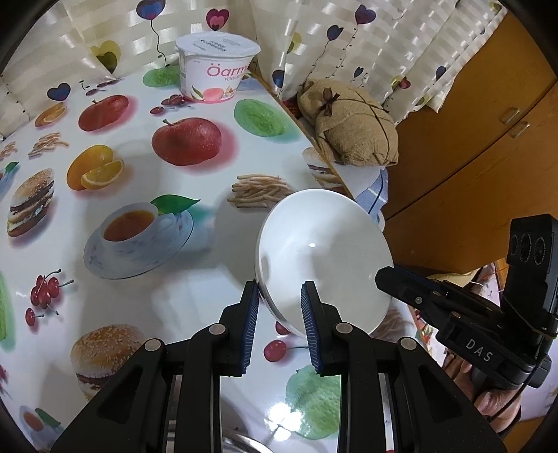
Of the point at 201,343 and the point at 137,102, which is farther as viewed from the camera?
the point at 137,102

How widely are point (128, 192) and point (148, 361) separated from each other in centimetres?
17.4

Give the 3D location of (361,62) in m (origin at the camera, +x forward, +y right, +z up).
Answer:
(0.473, 0.264, 0.537)

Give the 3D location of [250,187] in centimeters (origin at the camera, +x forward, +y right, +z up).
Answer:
(21.7, -2.8, 4.7)

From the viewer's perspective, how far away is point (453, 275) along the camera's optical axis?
690mm

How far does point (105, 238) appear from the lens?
0.146 metres

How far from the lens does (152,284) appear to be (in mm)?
151

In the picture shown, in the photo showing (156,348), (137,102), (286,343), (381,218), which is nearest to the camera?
(156,348)

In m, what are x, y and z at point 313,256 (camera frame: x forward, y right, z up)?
(0.184, 0.031, -0.019)

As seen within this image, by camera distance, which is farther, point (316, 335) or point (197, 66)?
point (197, 66)

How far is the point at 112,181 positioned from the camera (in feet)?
0.547

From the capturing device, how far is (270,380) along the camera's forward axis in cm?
15.1

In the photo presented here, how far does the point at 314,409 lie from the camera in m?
0.149

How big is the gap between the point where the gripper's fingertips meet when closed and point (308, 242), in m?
0.064

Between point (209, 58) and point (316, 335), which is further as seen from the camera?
point (209, 58)

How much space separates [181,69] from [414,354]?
0.350 metres

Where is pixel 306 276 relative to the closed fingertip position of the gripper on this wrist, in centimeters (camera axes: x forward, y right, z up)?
(4.8, 2.5, -0.1)

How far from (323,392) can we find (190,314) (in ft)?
0.463

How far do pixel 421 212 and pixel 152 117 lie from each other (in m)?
0.962

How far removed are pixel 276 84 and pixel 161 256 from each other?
34.8 cm

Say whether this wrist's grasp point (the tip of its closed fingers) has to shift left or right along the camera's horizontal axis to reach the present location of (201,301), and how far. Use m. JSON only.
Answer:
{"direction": "left", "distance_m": 0.061}

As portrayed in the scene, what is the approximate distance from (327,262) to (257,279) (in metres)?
0.083

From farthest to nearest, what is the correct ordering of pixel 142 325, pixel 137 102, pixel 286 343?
1. pixel 137 102
2. pixel 286 343
3. pixel 142 325

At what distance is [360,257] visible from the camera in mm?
173

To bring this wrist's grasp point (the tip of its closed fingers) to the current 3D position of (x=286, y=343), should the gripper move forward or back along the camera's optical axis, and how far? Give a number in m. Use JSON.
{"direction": "forward", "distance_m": 0.038}

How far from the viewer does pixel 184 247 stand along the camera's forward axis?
0.564 feet

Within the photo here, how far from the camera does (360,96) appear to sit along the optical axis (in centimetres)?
47.2
